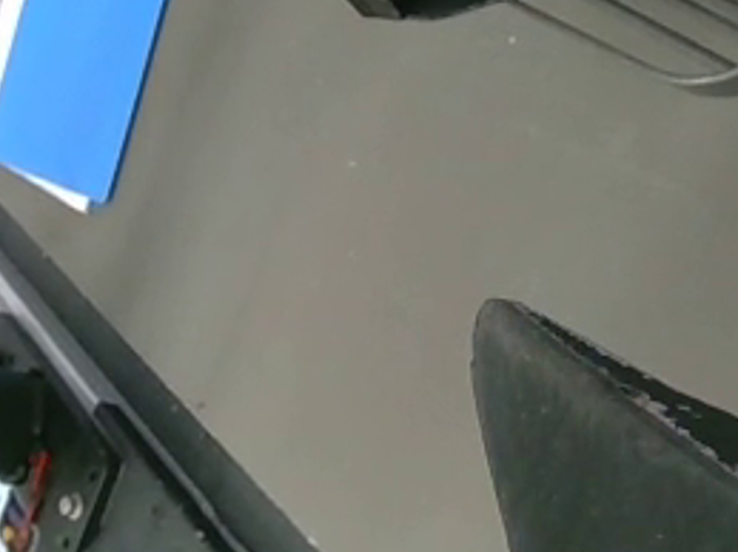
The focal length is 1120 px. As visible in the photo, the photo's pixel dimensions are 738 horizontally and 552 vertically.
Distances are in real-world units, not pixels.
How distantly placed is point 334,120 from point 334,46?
0.036m

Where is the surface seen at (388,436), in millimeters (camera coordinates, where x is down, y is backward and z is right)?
(60, -439, 6)

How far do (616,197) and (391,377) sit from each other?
11.5 cm

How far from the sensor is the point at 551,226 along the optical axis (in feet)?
1.308

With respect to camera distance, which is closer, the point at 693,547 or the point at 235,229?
the point at 693,547

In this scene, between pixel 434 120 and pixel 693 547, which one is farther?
pixel 434 120

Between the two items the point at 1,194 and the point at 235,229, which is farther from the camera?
the point at 1,194

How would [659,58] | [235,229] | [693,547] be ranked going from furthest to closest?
[235,229] → [659,58] → [693,547]

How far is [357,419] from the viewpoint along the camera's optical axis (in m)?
0.454

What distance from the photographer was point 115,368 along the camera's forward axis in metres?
0.609

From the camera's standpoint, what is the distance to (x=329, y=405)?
469 millimetres

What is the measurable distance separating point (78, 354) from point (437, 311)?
0.937 feet

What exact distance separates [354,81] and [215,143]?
107 millimetres

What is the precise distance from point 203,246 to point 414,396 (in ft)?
0.568

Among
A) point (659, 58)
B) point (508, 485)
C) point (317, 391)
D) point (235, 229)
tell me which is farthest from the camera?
point (235, 229)

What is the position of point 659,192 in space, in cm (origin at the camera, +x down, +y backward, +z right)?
(-2.7, -36.9, 8.9)

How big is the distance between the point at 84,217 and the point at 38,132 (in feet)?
0.320

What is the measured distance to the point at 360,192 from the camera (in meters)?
0.476

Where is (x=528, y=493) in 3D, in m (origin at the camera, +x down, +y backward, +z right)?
(0.025, -0.136, 0.018)

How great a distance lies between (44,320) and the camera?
0.673 metres

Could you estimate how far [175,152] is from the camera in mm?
599

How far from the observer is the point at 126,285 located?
61.4 centimetres

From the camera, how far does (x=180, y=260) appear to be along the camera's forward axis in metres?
0.577
